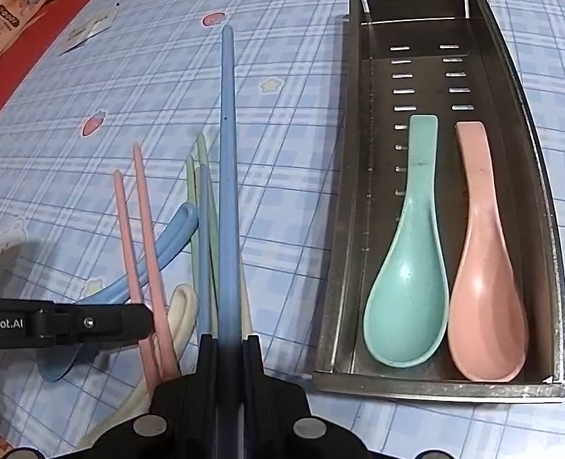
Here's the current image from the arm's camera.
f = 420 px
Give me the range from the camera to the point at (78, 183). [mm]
about 309 mm
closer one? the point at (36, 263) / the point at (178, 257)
the point at (178, 257)
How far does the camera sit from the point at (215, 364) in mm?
about 107 mm
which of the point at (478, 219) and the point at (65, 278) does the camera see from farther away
the point at (65, 278)
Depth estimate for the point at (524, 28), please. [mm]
about 254 mm
